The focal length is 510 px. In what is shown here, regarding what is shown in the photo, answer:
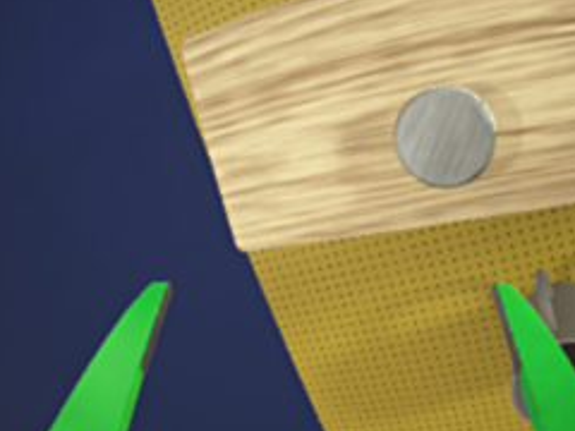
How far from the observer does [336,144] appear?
466 millimetres

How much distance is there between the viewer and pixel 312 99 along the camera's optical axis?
463 millimetres

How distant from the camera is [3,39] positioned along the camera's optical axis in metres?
1.76

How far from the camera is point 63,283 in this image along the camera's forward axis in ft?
6.55

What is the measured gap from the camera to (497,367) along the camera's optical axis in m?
0.46

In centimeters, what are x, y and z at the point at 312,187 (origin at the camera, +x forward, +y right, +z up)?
(48.9, 2.4, 2.7)

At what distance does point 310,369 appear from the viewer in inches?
21.95

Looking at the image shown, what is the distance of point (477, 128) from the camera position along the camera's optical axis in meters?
0.38

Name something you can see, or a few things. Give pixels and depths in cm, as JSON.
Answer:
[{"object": "can", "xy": [444, 137], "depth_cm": 38.9}]

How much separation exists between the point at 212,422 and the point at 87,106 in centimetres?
127.4

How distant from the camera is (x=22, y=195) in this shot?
195.1cm

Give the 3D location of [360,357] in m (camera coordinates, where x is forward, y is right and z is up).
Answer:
(0.525, 0.077, -0.153)
